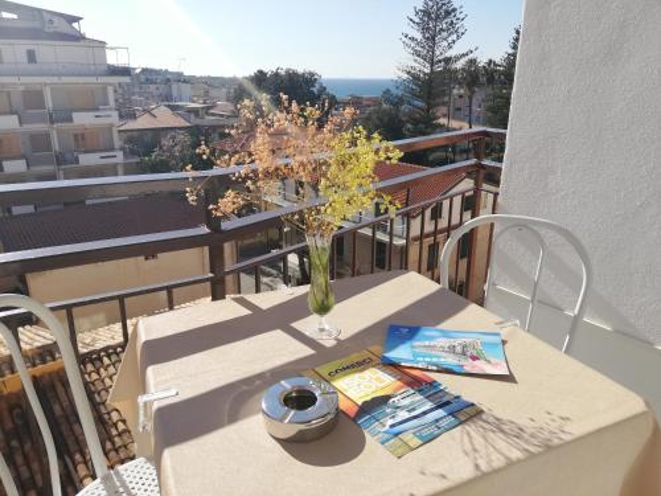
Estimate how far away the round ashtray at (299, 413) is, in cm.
93.3
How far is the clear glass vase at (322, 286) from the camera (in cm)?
121.2
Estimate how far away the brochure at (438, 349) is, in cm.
118.6
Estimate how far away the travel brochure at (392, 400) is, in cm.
99.9
